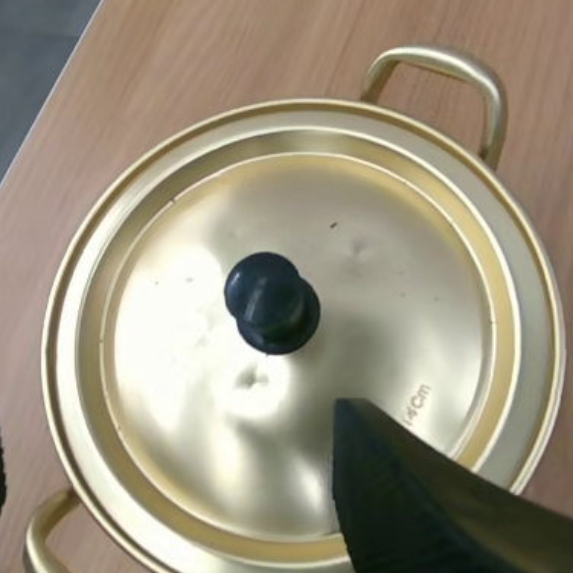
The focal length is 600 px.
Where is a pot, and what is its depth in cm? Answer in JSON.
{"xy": [69, 368], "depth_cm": 20.8}
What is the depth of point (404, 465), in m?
0.081
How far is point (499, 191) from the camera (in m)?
0.189
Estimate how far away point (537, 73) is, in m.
0.282
